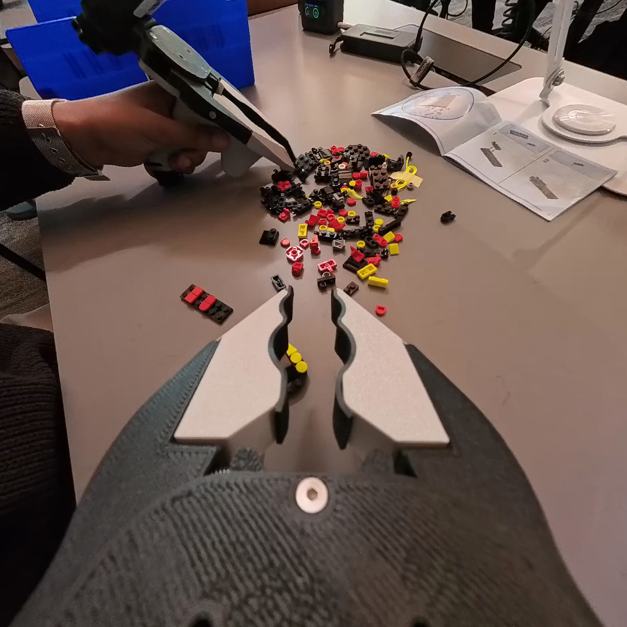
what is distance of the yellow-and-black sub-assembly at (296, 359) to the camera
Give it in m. 0.189m.
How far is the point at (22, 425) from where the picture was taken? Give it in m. 0.161m.
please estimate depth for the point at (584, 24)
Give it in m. 1.270m.
